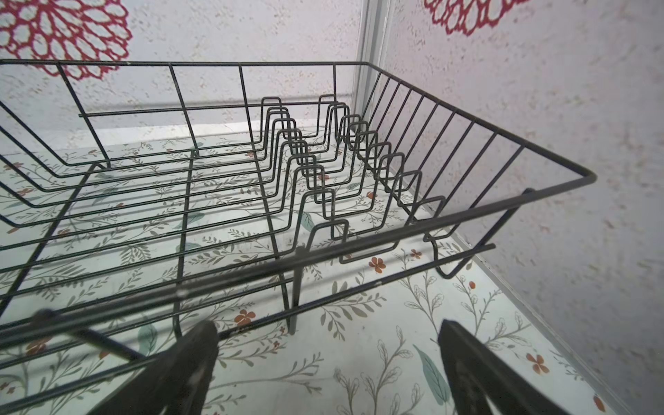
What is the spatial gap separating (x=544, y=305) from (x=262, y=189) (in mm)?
348

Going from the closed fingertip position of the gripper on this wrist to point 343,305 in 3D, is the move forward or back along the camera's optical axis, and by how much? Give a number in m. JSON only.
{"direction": "forward", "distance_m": 0.105}

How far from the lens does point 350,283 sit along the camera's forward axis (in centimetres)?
21.5

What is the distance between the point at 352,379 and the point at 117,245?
24.5 cm

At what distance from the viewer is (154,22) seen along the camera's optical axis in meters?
0.34

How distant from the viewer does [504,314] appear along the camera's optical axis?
0.672ft

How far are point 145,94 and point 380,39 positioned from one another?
1.359ft

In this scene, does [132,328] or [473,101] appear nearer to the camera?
[132,328]

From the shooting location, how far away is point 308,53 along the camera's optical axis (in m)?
0.43

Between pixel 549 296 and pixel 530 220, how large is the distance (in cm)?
7.8

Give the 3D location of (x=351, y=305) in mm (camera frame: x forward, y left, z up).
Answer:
(199, -19, -84)

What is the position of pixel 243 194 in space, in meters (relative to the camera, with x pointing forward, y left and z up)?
(0.296, 0.110, 0.008)

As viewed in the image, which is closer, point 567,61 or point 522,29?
point 567,61

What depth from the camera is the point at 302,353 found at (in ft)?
0.56

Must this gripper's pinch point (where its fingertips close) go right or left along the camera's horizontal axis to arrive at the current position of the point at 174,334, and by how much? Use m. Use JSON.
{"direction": "left", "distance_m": 0.116}

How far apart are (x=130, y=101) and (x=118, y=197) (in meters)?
0.20

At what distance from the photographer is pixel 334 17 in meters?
0.41

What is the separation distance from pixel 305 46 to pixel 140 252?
39.6 cm

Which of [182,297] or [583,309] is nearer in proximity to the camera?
[182,297]

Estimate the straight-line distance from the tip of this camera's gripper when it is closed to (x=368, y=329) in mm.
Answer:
108

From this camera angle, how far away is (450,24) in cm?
30.1

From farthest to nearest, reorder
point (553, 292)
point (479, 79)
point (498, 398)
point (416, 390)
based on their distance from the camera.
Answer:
point (479, 79) > point (553, 292) > point (416, 390) > point (498, 398)

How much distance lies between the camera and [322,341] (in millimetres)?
178

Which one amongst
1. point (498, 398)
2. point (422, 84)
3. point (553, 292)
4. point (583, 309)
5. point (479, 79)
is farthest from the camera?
point (422, 84)

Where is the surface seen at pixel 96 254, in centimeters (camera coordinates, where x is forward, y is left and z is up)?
(21.9, 22.1, -4.7)

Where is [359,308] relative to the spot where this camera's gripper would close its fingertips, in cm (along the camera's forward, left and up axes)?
(10.4, -2.6, -3.5)

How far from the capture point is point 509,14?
0.780ft
